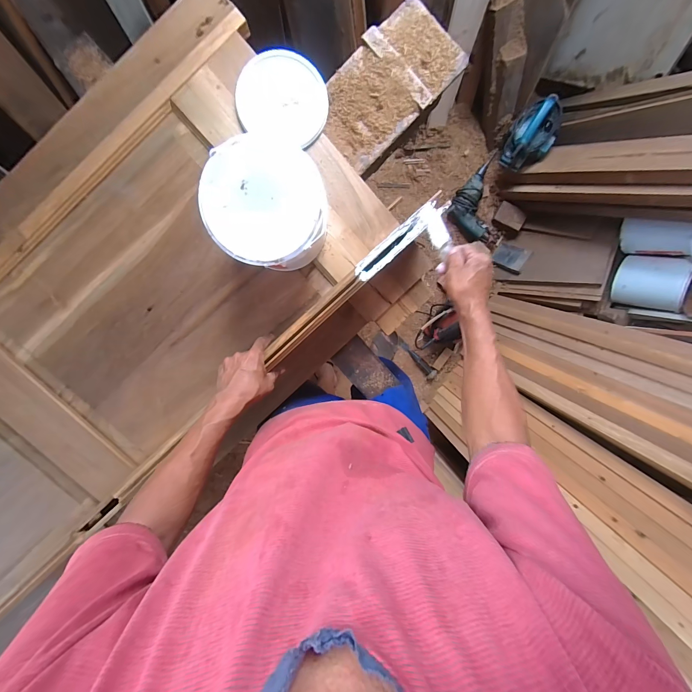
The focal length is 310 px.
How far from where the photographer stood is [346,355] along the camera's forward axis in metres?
0.708

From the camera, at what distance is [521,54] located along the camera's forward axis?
0.950 meters

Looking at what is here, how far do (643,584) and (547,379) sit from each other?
0.516m

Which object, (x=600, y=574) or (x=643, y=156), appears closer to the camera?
(x=600, y=574)

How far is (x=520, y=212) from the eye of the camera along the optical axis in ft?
3.906

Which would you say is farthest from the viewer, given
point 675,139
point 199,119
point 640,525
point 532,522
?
point 675,139

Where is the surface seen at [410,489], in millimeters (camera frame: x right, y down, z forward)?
(68, 150, 323)

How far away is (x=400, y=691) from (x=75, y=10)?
1.179 meters

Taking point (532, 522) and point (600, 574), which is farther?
point (532, 522)

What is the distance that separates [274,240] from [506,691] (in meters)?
0.593

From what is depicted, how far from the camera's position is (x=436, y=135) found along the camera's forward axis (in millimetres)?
1151

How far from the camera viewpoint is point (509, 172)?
1.162 m

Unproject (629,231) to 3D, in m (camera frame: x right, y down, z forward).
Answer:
(0.929, -0.374, 1.012)

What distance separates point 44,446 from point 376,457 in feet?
2.390

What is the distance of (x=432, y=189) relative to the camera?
1.200m

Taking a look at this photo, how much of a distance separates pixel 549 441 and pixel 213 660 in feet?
3.227

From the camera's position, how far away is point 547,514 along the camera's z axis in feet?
0.894

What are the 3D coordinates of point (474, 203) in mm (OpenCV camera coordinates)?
(489, -545, 1178)

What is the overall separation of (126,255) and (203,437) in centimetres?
43.7

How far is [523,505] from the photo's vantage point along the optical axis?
0.282m

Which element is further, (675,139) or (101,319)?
(675,139)

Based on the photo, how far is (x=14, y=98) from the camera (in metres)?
0.679

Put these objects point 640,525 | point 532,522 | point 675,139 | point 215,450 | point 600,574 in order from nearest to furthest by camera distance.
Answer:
point 600,574 → point 532,522 → point 215,450 → point 640,525 → point 675,139
